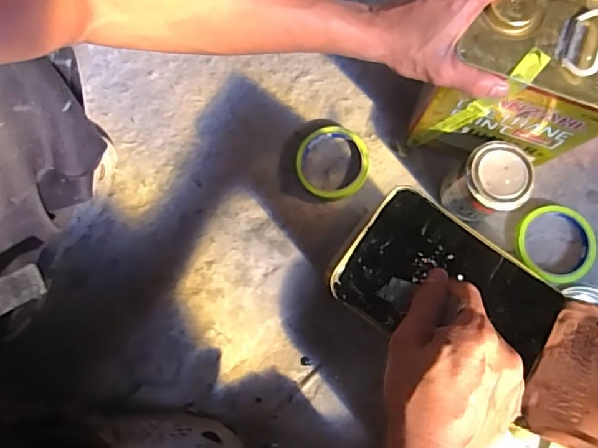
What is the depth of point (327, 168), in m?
0.624
